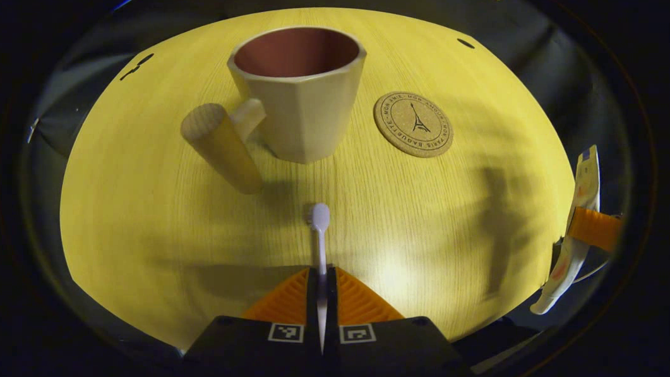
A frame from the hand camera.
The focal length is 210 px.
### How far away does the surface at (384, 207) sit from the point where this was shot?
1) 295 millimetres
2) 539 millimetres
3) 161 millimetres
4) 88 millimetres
3

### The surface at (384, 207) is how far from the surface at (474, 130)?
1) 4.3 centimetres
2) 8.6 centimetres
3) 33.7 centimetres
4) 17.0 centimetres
4

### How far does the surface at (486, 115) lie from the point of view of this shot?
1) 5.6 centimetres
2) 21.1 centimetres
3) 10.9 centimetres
2

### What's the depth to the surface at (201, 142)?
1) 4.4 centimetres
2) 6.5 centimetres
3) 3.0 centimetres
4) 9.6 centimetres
2

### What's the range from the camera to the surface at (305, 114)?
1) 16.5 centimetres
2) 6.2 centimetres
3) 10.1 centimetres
3

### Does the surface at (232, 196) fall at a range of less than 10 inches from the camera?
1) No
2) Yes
2

